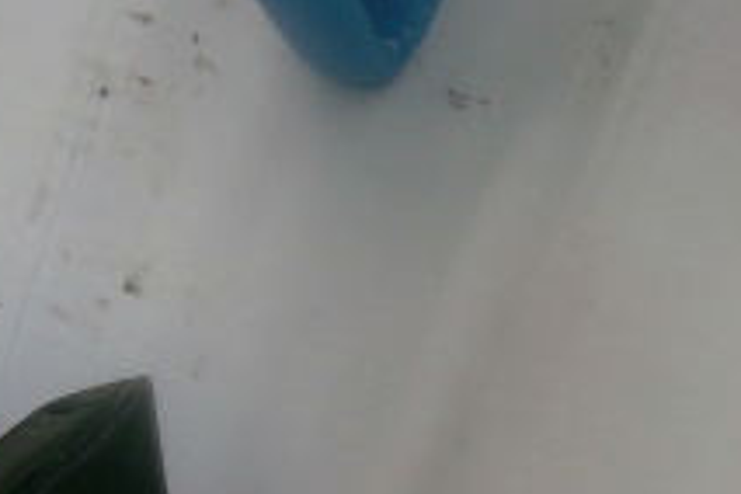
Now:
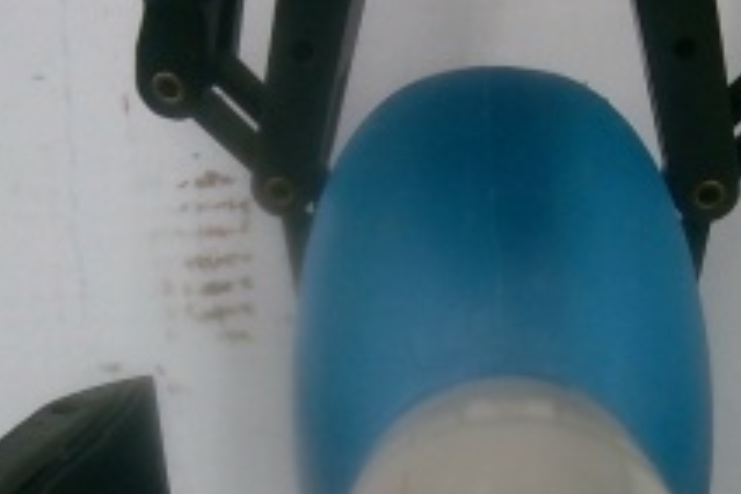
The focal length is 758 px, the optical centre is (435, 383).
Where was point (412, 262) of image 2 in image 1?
moved
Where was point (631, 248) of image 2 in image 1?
moved
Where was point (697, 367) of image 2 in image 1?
moved
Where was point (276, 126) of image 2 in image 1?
moved
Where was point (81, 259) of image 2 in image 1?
out of view
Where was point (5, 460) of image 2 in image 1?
on the gripper
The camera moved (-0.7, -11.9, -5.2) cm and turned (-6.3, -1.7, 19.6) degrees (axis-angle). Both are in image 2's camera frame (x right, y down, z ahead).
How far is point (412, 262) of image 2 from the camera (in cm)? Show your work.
Same point in image 1: it moved, so can't triangulate
Estimated depth ≈ 7.9 cm
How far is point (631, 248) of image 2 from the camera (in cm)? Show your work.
Same point in image 1: it moved, so can't triangulate
Estimated depth ≈ 8.1 cm
